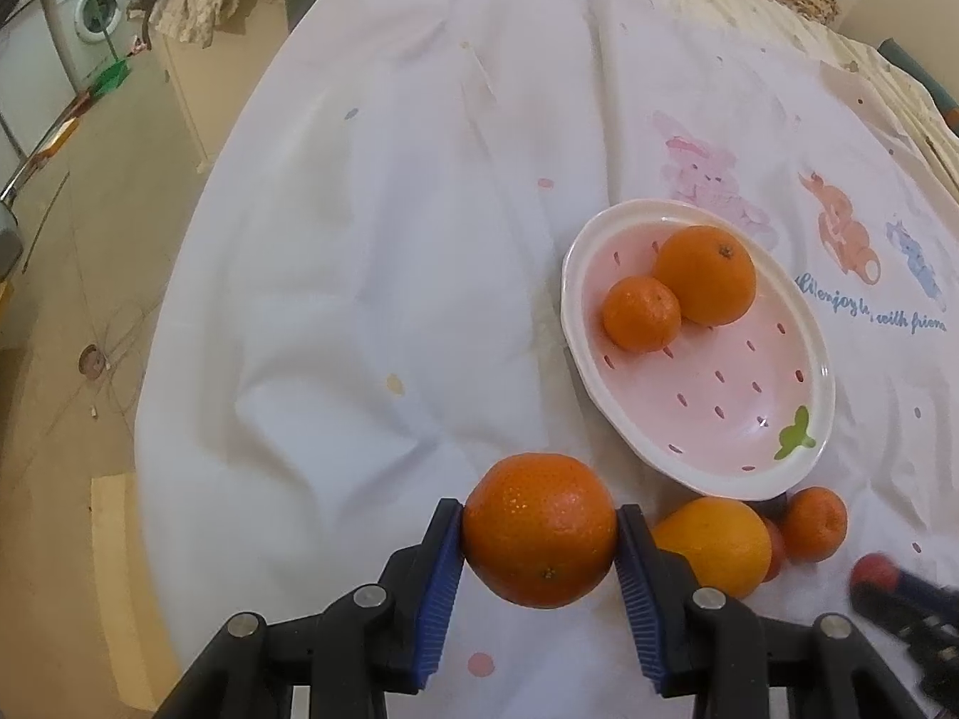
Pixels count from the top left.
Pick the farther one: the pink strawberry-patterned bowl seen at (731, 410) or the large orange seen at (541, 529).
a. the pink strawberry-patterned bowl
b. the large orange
a
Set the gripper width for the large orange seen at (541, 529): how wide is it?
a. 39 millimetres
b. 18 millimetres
a
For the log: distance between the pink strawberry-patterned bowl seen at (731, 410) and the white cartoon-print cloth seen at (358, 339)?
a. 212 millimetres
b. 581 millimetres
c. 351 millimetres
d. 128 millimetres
a
